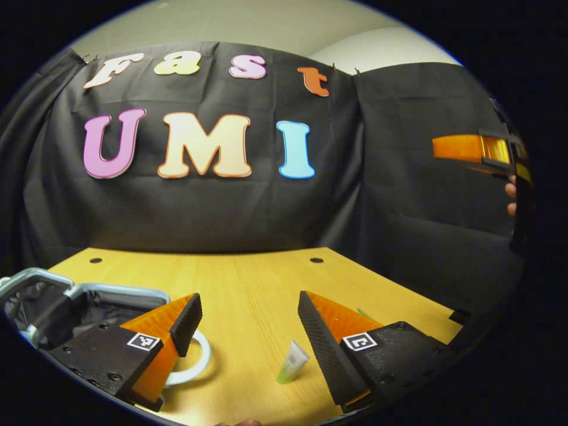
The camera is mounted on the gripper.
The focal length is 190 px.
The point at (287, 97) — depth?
71.9 cm
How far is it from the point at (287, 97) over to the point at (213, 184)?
56.5 cm
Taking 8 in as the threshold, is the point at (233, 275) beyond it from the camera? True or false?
true
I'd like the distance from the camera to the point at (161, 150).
54.0 cm
